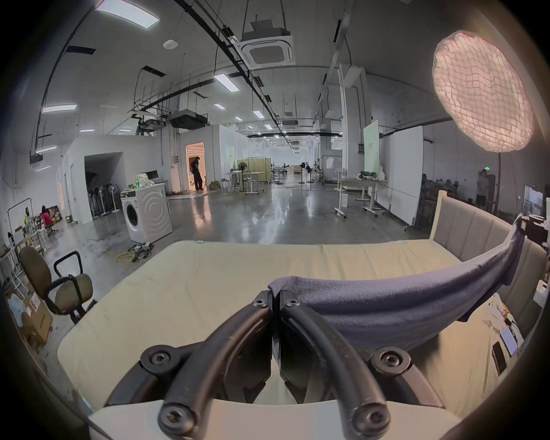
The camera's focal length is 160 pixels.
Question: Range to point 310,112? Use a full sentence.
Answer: From the viewpoint of this photo, point 310,112 is 6804 mm away.

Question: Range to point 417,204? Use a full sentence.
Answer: From the viewpoint of this photo, point 417,204 is 2034 mm away.

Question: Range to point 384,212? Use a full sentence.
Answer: From the viewpoint of this photo, point 384,212 is 3254 mm away.

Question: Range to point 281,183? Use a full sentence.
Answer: From the viewpoint of this photo, point 281,183 is 6777 mm away.

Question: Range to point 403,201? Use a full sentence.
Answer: From the viewpoint of this photo, point 403,201 is 2493 mm away.

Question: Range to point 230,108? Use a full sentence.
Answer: From the viewpoint of this photo, point 230,108 is 6079 mm away.

